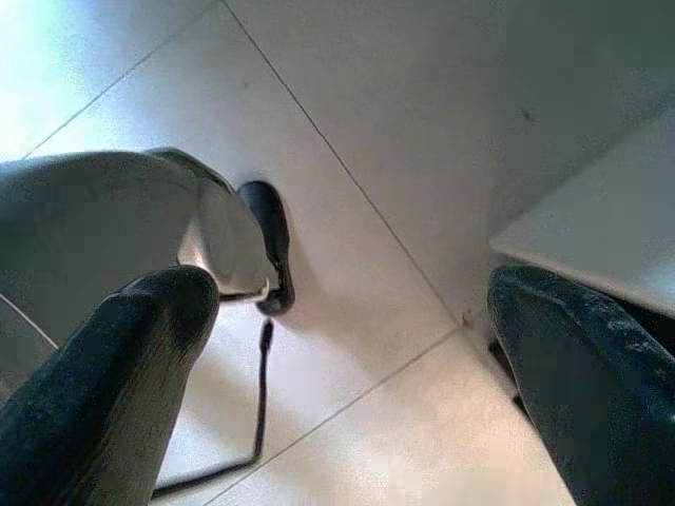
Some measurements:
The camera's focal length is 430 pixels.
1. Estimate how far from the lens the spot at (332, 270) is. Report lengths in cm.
62.3 centimetres
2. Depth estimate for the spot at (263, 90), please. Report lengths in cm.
58.0 centimetres
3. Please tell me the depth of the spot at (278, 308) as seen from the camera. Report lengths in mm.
609 millimetres
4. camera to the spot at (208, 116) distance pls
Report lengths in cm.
58.7 centimetres
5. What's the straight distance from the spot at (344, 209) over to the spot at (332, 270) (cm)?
9.1 centimetres
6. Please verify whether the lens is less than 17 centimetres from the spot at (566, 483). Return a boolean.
True
